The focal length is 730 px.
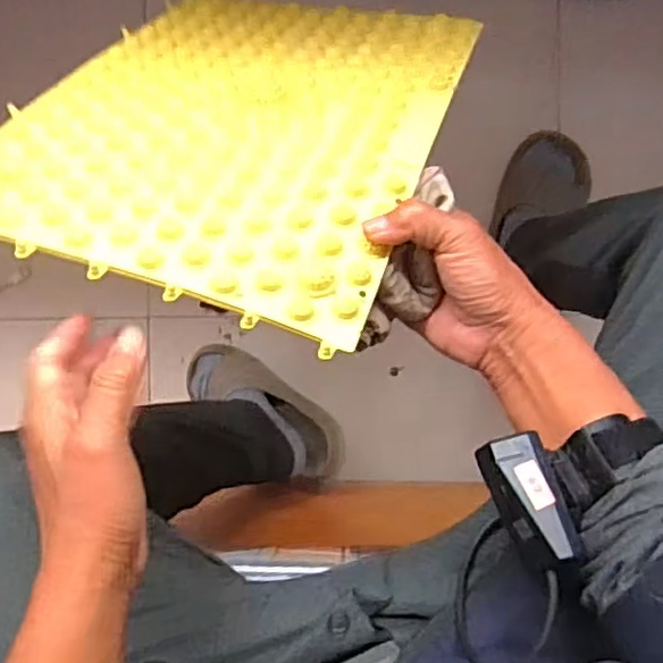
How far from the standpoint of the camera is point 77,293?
1.114 meters

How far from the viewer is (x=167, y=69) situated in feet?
1.843

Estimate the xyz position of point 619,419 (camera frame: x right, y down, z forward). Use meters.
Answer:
(0.158, 0.048, 0.396)

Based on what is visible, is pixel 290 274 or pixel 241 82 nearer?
pixel 290 274

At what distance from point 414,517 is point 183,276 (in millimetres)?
541

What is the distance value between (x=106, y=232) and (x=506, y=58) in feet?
2.595

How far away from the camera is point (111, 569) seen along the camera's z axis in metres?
0.370

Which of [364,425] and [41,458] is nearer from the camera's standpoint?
[41,458]

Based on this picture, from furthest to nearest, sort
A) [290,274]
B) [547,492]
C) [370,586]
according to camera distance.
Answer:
1. [370,586]
2. [290,274]
3. [547,492]

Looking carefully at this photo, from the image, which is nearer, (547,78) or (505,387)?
(505,387)

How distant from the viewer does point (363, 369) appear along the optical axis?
1060 millimetres

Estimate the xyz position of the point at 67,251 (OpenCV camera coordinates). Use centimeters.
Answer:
(-15.2, -4.6, 42.2)

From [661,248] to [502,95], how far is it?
60.9cm

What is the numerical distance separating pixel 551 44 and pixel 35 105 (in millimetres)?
766

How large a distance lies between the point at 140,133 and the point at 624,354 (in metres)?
0.366

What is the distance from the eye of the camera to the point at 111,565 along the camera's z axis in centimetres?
37.0

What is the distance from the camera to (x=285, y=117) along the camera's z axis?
50.7cm

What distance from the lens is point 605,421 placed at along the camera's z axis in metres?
0.395

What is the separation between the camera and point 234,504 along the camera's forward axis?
906 mm

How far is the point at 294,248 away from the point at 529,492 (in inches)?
7.54

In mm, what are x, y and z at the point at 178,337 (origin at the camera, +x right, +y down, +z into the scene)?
(-224, 8, 1078)

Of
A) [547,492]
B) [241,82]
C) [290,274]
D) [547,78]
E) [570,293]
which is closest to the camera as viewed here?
[547,492]

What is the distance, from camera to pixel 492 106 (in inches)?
41.31
